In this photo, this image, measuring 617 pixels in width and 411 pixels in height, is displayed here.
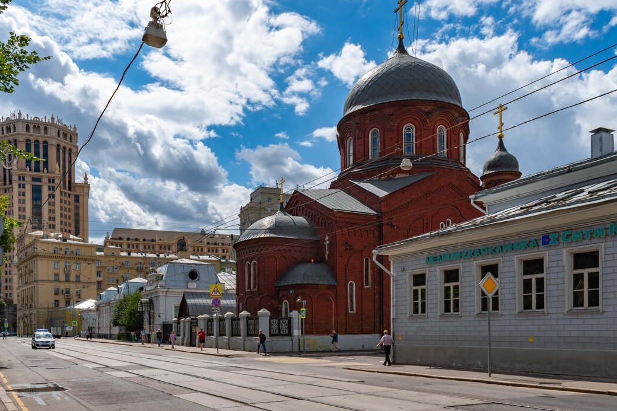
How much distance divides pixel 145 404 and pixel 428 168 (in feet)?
115

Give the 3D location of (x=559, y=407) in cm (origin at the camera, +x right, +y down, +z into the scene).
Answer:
(445, 358, 1113)

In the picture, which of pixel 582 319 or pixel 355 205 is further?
pixel 355 205

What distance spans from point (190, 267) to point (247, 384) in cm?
4993

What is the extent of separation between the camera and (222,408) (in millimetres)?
11403

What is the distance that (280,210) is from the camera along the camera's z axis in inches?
1735

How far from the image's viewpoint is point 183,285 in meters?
62.9

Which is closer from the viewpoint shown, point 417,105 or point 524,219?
point 524,219

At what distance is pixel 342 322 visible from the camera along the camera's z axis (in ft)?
131

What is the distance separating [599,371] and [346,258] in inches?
980

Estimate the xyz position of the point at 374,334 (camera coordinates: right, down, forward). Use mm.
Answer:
(4294, 8477, 40954)

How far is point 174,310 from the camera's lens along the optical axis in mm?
60504

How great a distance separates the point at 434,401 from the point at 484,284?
6.61 m

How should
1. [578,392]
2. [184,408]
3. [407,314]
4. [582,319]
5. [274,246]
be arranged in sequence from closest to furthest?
[184,408], [578,392], [582,319], [407,314], [274,246]

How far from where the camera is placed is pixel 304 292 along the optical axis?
39.6 meters

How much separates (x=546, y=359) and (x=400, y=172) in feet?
88.9

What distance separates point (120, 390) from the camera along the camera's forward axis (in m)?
14.9

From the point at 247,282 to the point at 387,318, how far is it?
396 inches

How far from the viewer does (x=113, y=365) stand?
2405cm

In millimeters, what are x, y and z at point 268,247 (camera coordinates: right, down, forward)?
(-2707, 2802, 42025)

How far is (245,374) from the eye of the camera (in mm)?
19198

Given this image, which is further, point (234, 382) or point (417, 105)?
point (417, 105)

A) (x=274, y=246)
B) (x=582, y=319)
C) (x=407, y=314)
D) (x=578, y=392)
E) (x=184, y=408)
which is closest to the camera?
(x=184, y=408)
